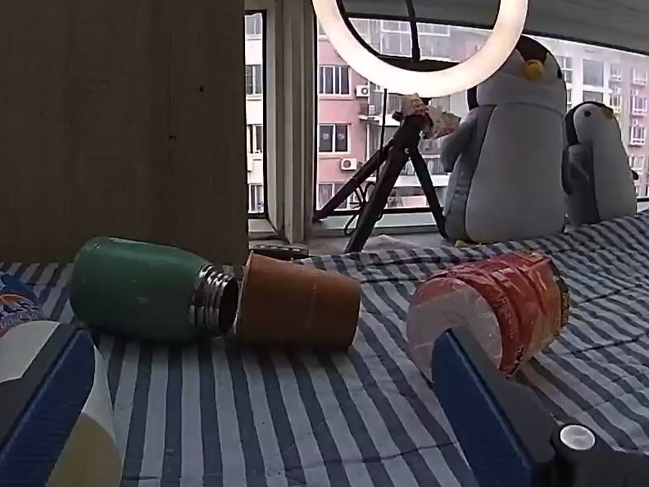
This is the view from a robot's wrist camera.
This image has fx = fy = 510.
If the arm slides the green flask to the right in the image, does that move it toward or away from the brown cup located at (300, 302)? toward
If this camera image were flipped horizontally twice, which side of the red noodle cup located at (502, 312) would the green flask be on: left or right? left
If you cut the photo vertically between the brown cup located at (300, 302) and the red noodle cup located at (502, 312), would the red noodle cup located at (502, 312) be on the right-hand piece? yes
